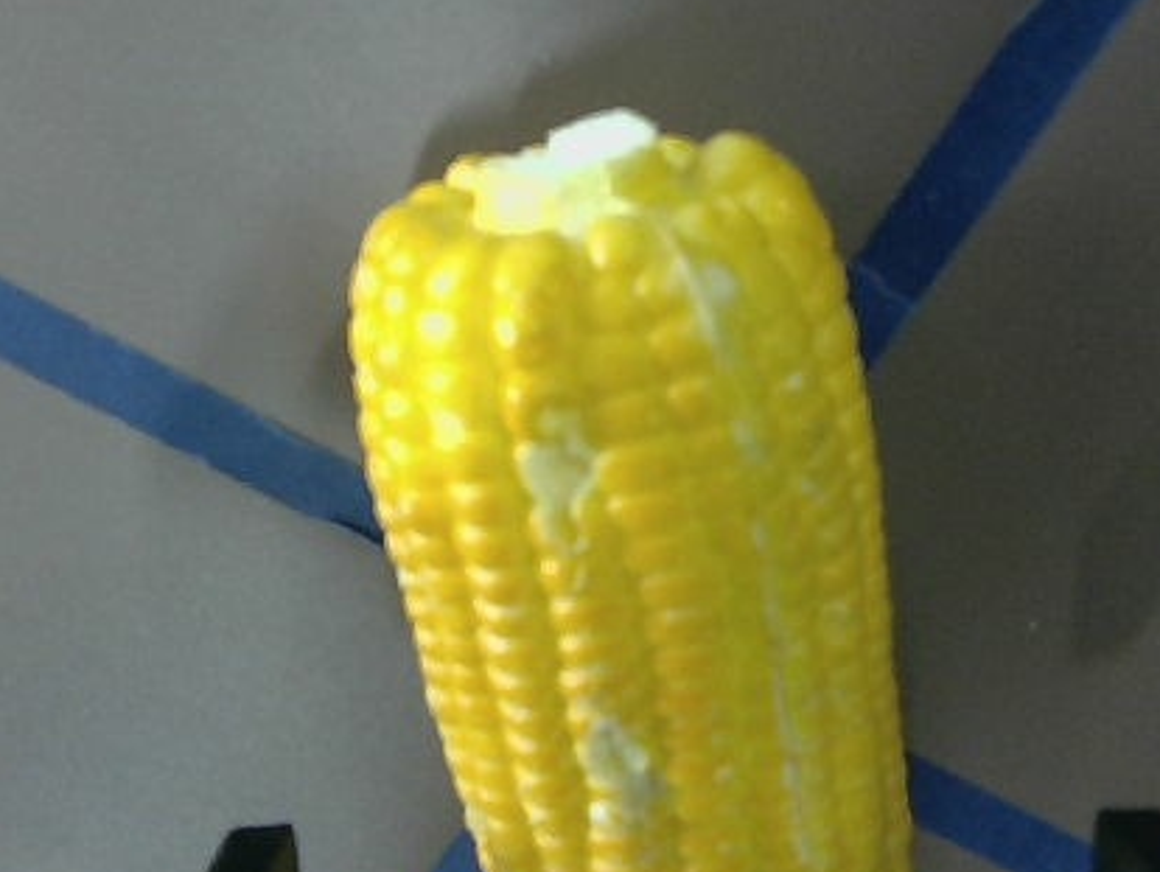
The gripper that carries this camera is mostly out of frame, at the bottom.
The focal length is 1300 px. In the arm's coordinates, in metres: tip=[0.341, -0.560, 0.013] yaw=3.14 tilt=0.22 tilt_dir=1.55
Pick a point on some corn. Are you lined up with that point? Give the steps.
Corn: pixel (617, 438)
Where the gripper would land: (685, 847)
Error right in the picture: about -0.008 m
Error up in the picture: about 0.065 m
Picture right, in the arm's axes = (cos(yaw), sin(yaw)) = (cos(3.14), sin(3.14)) = (-1.000, 0.002)
Picture up, in the arm's axes = (-sin(yaw), cos(yaw)) = (-0.002, -1.000)
Move = error right * picture right + error up * picture up = -0.008 * (-1.000, 0.002) + 0.065 * (-0.002, -1.000) = (0.008, -0.065) m
Target = tip + move = (0.341, -0.560) + (0.008, -0.065) = (0.349, -0.625) m
Length of the move = sqrt(0.008^2 + (-0.065)^2) = 0.065 m
Lined up (within 0.02 m)? 0.065 >= 0.02, so no
